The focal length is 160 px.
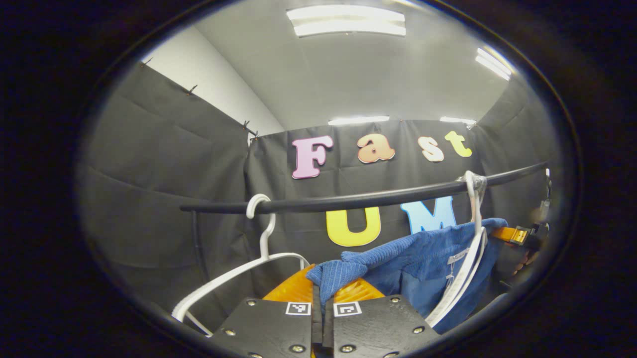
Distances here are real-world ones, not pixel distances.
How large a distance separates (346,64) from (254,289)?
8.251 feet

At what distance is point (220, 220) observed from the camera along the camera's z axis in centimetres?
77.7

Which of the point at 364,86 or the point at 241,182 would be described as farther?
the point at 364,86

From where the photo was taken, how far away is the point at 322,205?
0.157 meters

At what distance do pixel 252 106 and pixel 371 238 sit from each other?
6.825 feet

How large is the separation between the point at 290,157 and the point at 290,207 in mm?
922

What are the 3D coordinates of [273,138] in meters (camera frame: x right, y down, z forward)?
(-0.347, -0.363, 1.149)

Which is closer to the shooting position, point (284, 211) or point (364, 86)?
point (284, 211)

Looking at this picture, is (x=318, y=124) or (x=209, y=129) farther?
(x=318, y=124)

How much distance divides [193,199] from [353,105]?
2.391m

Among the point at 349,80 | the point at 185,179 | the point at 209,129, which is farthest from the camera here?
the point at 349,80

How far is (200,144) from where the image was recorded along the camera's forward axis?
2.463 feet

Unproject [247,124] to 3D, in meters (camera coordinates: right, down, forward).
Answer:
(-0.640, -0.575, 1.239)

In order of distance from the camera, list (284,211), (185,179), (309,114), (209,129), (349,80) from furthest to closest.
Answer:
1. (309,114)
2. (349,80)
3. (209,129)
4. (185,179)
5. (284,211)

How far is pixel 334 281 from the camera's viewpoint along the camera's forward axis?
0.087 metres

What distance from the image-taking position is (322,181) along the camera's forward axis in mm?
949

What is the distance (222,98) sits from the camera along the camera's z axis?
3.782 ft

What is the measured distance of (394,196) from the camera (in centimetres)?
14.6

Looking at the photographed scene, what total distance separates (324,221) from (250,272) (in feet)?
1.896

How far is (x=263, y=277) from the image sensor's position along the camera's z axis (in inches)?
27.50

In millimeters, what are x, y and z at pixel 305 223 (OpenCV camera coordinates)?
(-73, 262, 833)

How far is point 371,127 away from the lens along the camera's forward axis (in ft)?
3.471

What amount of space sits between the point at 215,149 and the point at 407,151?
1.259 m
